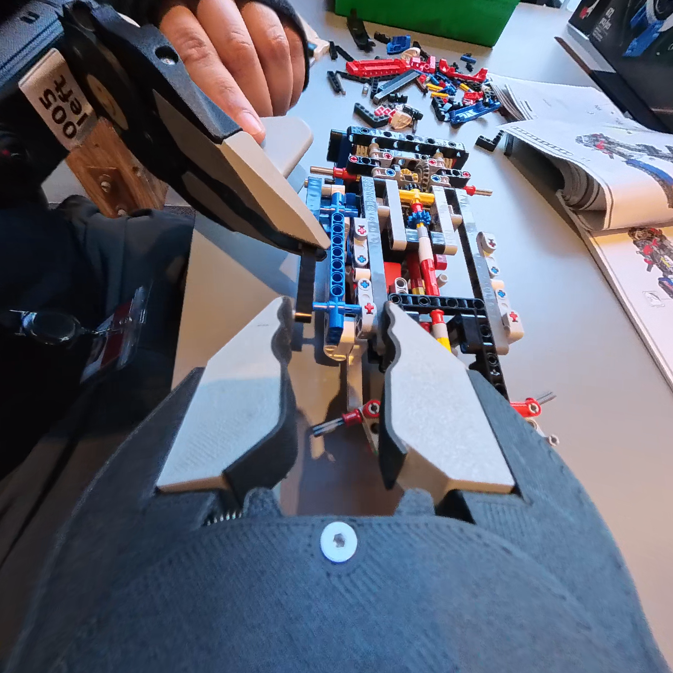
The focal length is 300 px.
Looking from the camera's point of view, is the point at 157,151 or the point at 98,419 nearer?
the point at 157,151

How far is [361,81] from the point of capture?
383 mm

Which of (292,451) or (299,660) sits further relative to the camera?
(292,451)

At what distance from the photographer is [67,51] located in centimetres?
15.4

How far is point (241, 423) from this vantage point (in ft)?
0.247

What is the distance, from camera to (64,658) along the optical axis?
0.039 m

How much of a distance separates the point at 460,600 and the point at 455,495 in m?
0.020

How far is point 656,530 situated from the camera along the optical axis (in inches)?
7.28

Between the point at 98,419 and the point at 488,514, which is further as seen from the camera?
the point at 98,419

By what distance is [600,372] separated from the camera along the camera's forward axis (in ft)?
0.764

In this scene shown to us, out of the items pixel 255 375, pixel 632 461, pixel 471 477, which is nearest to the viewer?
pixel 471 477

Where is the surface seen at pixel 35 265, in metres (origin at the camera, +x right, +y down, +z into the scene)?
(-0.221, -0.052, 0.222)

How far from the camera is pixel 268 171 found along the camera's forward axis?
14.3 centimetres

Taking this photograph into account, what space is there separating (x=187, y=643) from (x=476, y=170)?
40.8 cm

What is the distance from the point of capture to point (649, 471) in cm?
20.2

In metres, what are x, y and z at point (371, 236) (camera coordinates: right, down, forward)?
(0.019, -0.055, 0.166)

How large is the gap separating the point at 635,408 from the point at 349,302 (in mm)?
231

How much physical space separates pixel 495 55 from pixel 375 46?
0.214 meters

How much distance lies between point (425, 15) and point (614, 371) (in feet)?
1.880

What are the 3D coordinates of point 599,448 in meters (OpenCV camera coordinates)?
(0.176, 0.075, 0.204)

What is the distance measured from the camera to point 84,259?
296 mm

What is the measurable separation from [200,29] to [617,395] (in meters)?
0.348

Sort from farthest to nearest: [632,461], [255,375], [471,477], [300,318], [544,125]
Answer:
[544,125] > [632,461] > [300,318] > [255,375] > [471,477]
